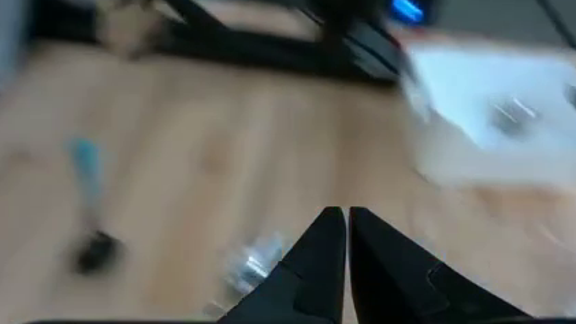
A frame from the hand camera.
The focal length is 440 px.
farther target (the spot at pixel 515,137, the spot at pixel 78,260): The spot at pixel 515,137.
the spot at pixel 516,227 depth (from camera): 404 mm.
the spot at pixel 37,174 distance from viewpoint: 408 mm.
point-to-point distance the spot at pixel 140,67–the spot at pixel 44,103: 117 mm.
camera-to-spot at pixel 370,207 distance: 409 mm.
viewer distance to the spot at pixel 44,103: 484 mm.
